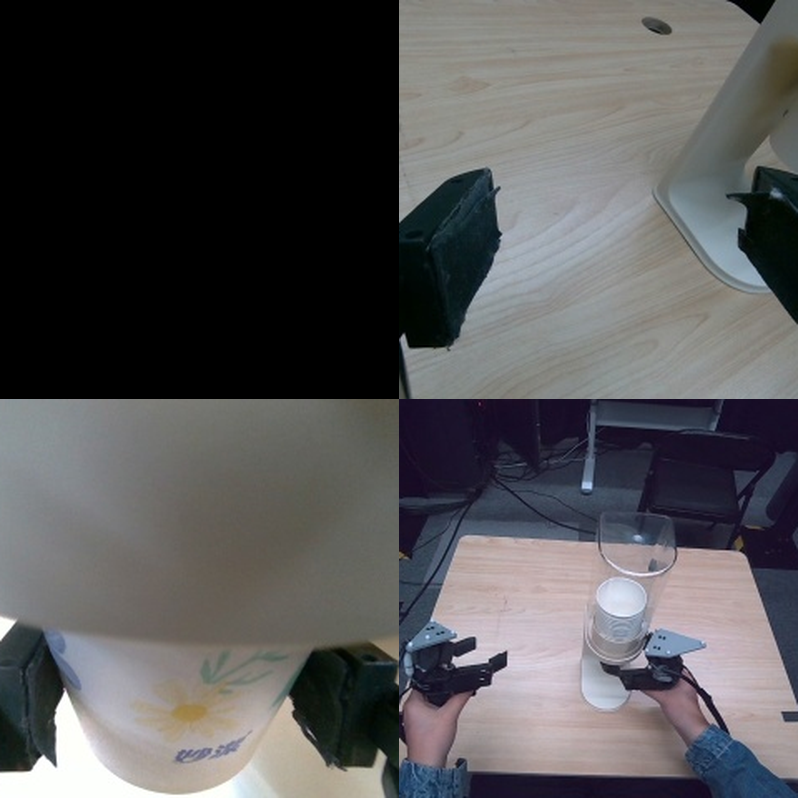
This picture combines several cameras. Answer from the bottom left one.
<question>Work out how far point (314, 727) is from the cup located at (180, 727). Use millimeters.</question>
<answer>Approximately 36 millimeters</answer>
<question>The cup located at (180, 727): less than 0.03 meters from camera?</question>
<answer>Nope</answer>
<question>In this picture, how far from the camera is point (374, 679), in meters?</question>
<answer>Approximately 0.08 meters</answer>
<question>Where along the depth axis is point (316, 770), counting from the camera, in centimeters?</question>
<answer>Approximately 21 centimeters</answer>
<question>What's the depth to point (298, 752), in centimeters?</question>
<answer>Approximately 21 centimeters</answer>
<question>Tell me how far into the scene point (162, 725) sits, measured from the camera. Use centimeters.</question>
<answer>Approximately 7 centimeters</answer>
